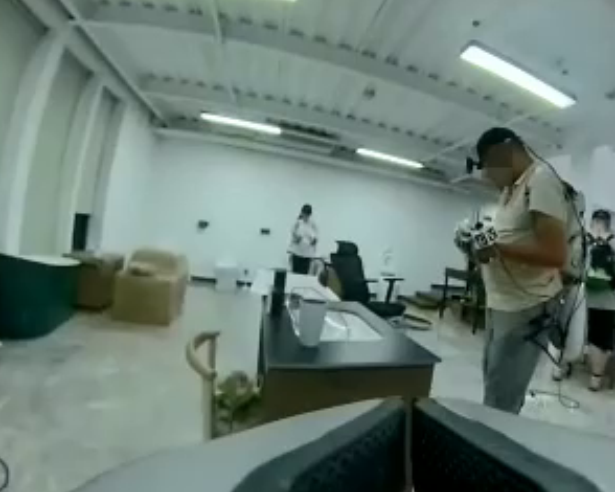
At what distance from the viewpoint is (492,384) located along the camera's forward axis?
1139 mm

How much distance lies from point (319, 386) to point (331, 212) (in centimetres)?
449.0

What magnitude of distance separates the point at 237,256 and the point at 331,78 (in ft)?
10.104

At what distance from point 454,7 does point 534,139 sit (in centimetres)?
222.7

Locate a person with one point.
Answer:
[528, 264]

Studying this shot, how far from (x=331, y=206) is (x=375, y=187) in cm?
80.4

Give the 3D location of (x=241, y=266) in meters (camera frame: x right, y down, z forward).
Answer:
(-1.060, 0.333, 5.231)

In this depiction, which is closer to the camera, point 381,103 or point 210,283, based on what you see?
point 381,103

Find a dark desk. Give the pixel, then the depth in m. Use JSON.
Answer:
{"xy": [344, 348], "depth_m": 0.866}

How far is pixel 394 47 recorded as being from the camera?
8.273ft

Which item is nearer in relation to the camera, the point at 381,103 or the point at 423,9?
the point at 423,9

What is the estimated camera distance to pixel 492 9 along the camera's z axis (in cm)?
166.1

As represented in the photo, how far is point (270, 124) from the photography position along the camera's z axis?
4644mm

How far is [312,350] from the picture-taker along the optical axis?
0.835 meters

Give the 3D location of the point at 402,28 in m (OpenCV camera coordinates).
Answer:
(0.681, -1.812, 2.217)

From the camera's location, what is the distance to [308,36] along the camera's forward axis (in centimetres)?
267.9

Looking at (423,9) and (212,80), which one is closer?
(423,9)

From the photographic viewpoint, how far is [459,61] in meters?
2.436

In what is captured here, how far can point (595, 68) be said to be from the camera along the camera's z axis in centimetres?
172.4
